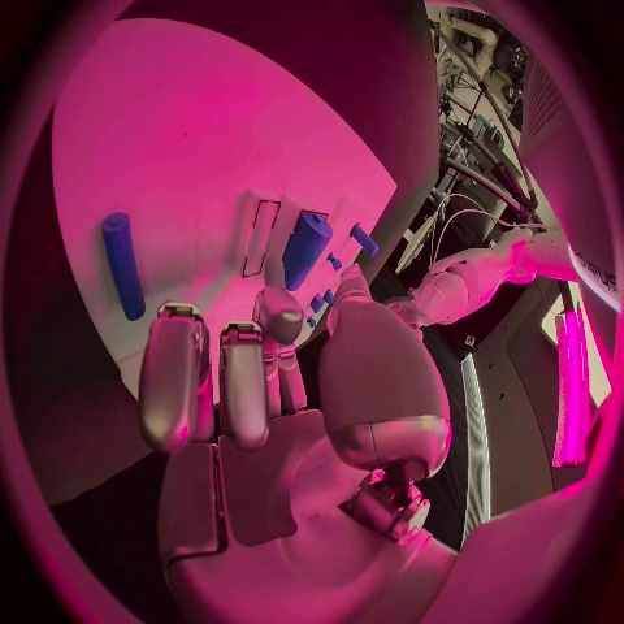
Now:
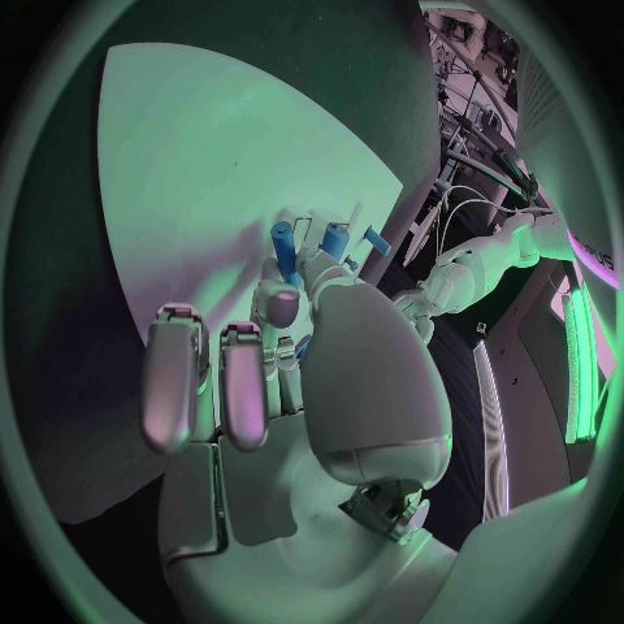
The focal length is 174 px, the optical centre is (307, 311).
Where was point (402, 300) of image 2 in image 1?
[391, 308]
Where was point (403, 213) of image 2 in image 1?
[397, 217]
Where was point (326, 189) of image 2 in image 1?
[303, 173]
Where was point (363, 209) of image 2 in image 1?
[348, 204]
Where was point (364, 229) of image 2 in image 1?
[350, 226]
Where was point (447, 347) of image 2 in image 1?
[435, 358]
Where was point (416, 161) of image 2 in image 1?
[413, 163]
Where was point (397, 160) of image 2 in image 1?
[390, 156]
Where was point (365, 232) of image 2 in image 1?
[352, 229]
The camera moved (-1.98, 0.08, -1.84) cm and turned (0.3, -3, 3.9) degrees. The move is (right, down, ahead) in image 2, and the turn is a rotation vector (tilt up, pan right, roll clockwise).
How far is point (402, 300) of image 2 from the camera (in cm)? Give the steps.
Match in image 1: (391, 308)
Lens distortion: too large to triangulate
Depth ~ 37.4 cm
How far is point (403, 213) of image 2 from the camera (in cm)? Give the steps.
Match in image 1: (397, 217)
Lens distortion: too large to triangulate
Depth ~ 39.6 cm
